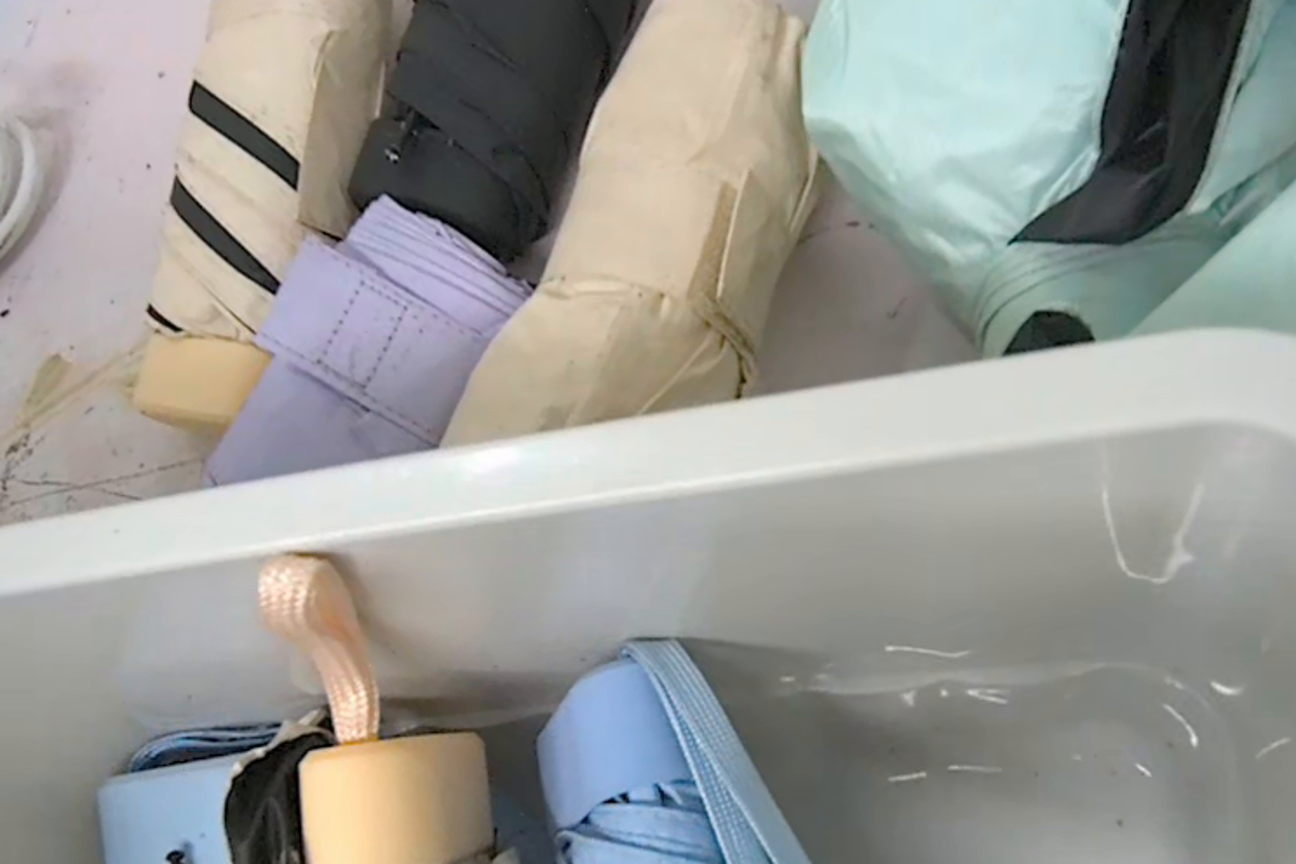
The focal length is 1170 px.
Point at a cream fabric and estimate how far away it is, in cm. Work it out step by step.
Position in the image: (697, 175)
Opposite edges: (567, 204), (769, 298)
Apparent size = √((769 − 567)² + (298 − 204)²) = 223 px
Real size ≈ 5.4 cm
Distance from the camera = focal length × real size / apparent size = 1170 × 5.4 / 223 = 28.3 cm
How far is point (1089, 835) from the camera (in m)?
0.267
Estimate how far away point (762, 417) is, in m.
0.158
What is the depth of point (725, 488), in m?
0.159
